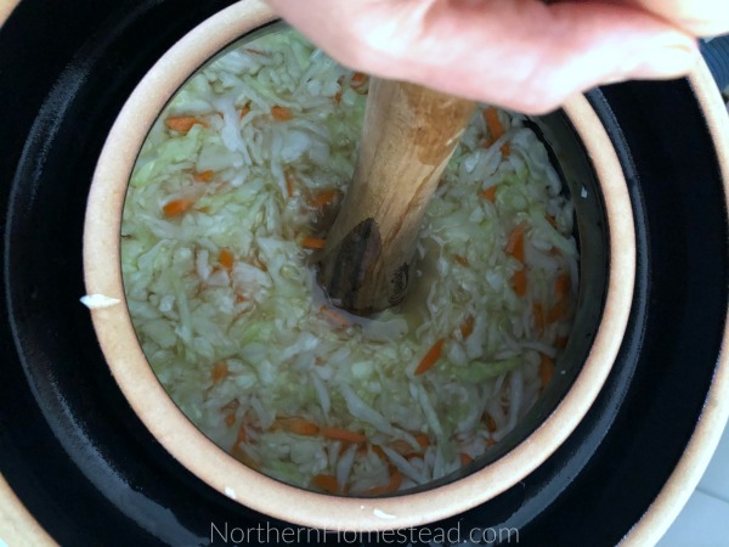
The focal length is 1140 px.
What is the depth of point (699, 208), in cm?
41.7
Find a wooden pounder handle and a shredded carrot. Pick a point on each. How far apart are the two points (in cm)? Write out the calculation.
Wooden pounder handle: at (390, 192), depth ≈ 39.1 cm
Shredded carrot: at (342, 435), depth ≈ 45.4 cm
Offset in the image plane ≈ 9.4 cm
Depth offset = 45.4 - 39.1 = 6.3 cm
Distance = √(offset in the image plane² + depth offset²) = √(9.4² + 6.3²) = 11.3 cm
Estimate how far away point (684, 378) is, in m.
0.411
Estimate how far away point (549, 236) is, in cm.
47.0
